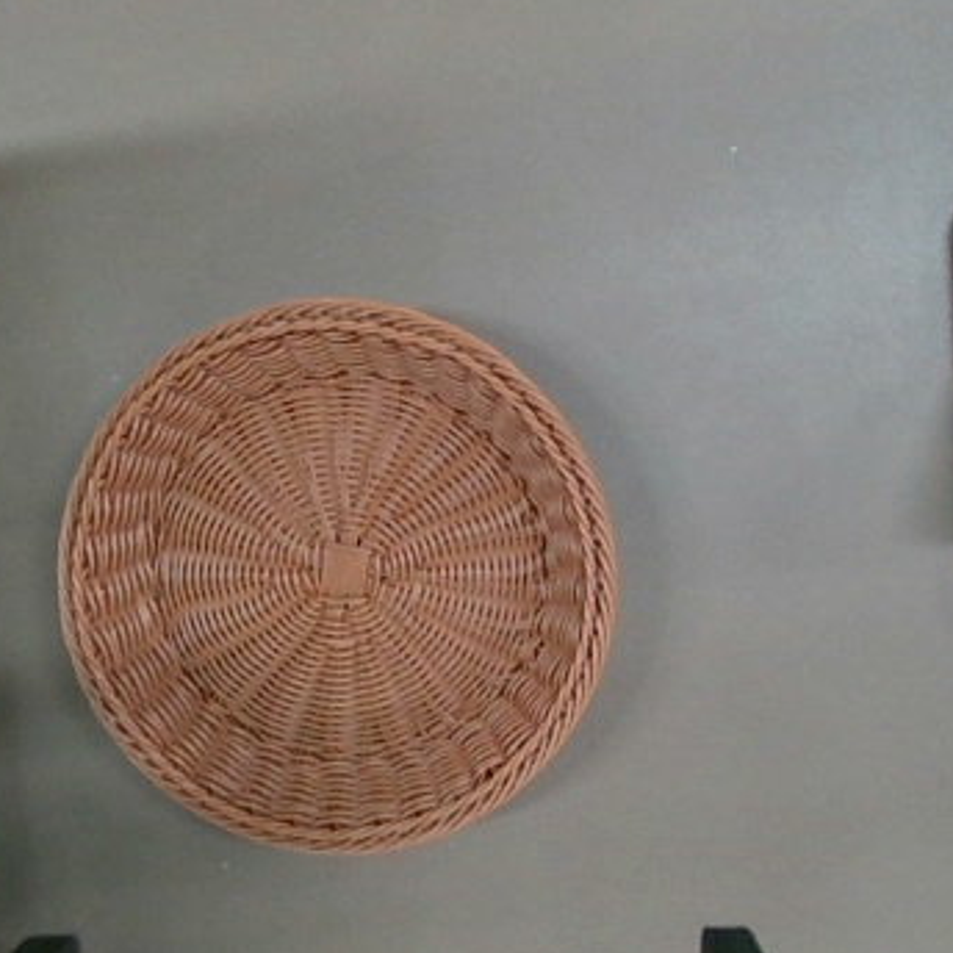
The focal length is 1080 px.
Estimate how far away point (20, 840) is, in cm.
62.7
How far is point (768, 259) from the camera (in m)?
0.60
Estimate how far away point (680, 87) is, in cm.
59.5
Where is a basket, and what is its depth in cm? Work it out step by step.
Location: (336, 563)
Endpoints: (139, 380), (533, 774)
Size in the image = √((533 - 139)² + (774 - 380)²) = 557 px
Physical size ≈ 29.0 cm
Depth = focal length · physical size / size in the image = 1080 · 29.0 / 557 = 56.2 cm
